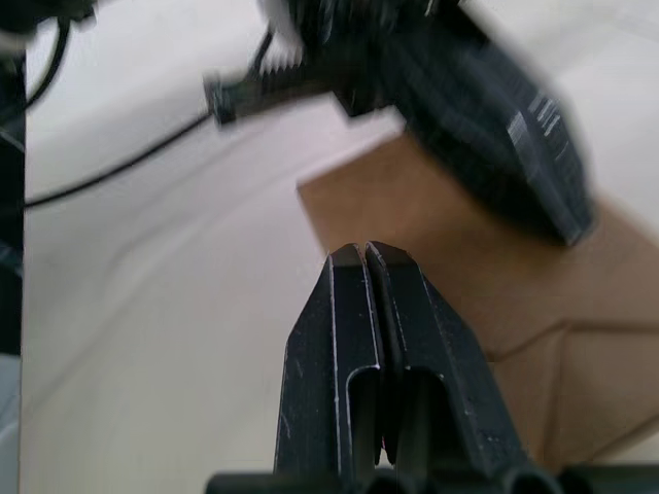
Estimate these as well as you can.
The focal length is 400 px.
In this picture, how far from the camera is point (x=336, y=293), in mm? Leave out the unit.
71

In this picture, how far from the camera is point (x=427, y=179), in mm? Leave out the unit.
122

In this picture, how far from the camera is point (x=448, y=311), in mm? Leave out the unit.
68

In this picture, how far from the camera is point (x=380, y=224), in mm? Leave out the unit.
118

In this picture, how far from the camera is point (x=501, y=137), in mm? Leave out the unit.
87

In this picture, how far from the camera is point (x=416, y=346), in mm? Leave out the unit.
62

